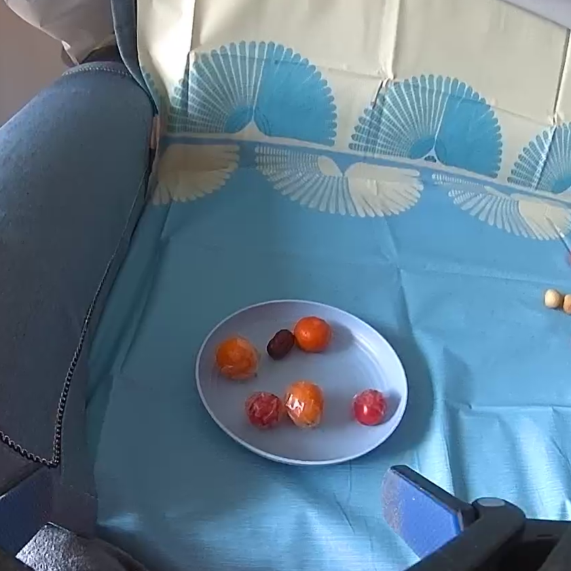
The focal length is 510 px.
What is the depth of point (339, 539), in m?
0.37
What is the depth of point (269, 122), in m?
0.72
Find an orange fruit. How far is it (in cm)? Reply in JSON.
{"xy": [237, 357], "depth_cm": 45.5}
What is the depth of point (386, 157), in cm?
74.3
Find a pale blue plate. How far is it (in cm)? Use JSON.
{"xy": [358, 360], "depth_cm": 48.9}
